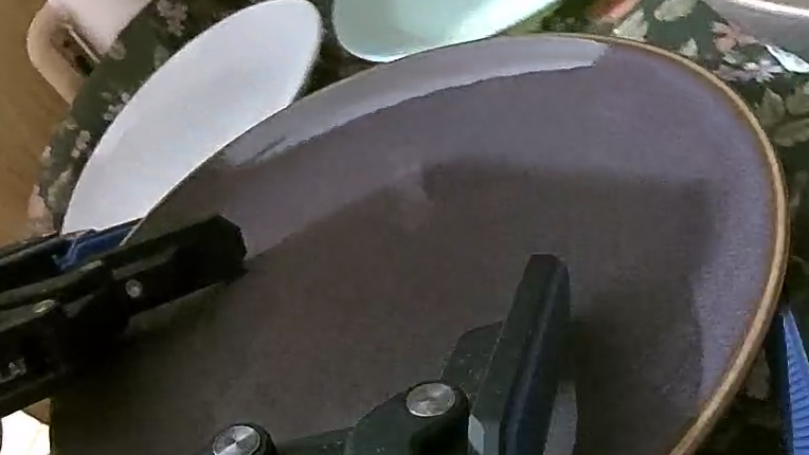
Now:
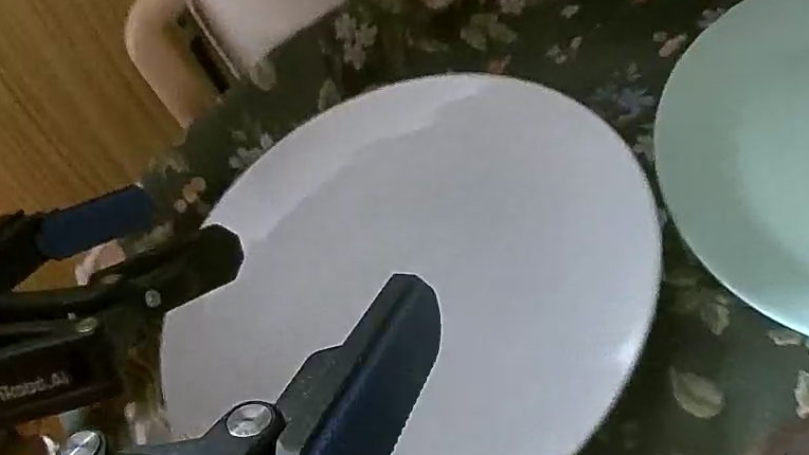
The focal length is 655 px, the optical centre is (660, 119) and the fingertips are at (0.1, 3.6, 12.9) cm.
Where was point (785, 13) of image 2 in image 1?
out of view
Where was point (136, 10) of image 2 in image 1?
[31, 32]
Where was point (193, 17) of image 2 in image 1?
[66, 28]
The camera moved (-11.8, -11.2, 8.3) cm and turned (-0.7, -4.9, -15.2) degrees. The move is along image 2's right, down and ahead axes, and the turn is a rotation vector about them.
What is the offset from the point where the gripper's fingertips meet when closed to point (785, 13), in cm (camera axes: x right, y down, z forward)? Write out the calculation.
Same point in image 1: out of view, so can't triangulate
Depth by eye ≈ 27.9 cm
Right of the camera = (x - centre x) · depth / focal length = (785 - 660) · 27.9 / 655 = 5.3 cm
Down from the camera = (y - centre y) · depth / focal length = (13 - 119) · 27.9 / 655 = -4.5 cm
Offset = (right, down, depth) - fingertips = (5.3, -4.5, 27.9) - (0.1, 3.6, 12.9) = (5.2, -8.1, 15.0) cm
Between the fingers? no
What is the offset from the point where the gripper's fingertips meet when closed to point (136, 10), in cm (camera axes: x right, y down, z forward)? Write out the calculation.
Same point in image 1: (31, 32)
Lens distortion: too large to triangulate
Depth by eye ≈ 21.1 cm
Right of the camera ≈ -22.5 cm
Down from the camera ≈ -4.7 cm
Offset = (right, down, depth) - fingertips = (-22.5, -4.7, 21.1) - (0.1, 3.6, 12.9) = (-22.6, -8.3, 8.2) cm
Between the fingers? no
